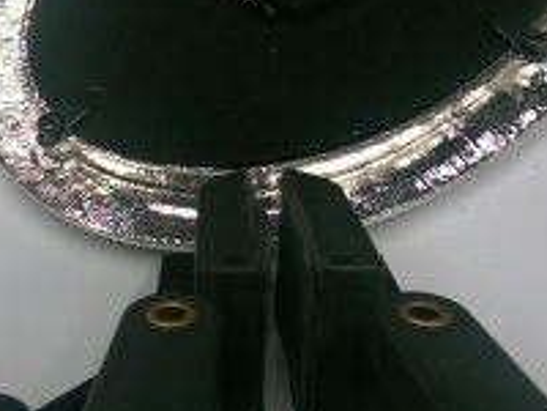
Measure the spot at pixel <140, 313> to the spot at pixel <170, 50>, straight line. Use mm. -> The distance is about 70 mm.
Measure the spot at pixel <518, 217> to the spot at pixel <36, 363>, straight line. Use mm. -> The distance is about 95 mm.
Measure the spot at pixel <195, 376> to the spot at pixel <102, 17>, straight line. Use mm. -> The distance is about 96 mm.
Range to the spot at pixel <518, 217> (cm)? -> Around 12.0 cm.
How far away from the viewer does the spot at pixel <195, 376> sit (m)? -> 0.060 m, roughly.
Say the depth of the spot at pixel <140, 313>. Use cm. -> 7.0 cm.
